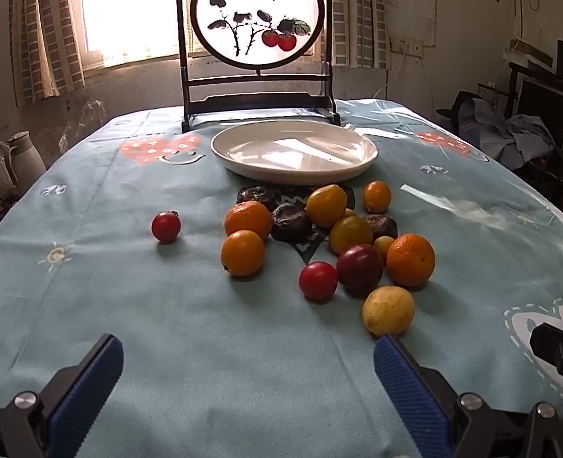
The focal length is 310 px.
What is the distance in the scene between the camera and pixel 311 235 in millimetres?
320

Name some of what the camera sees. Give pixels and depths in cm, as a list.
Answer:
- desk [196,381]: 17.2 cm

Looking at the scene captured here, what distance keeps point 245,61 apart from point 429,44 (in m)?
1.16

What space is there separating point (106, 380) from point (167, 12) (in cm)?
141.8

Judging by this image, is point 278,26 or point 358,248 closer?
point 358,248

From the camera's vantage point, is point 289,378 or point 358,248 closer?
point 289,378

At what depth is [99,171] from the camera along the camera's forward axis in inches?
16.97

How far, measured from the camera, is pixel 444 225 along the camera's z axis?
1.097 ft

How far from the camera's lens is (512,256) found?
0.28 meters

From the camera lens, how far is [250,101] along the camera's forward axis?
0.70 metres

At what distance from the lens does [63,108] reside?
1.08m

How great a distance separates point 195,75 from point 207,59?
8.9 centimetres

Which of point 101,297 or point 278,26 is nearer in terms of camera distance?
point 101,297

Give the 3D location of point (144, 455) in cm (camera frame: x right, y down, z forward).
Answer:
(-7.0, 12.1, 12.0)

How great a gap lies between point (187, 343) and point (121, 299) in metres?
0.08

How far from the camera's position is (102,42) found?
1.03m

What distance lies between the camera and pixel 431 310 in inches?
9.00

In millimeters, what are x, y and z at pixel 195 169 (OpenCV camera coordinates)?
(-128, -91, 451)
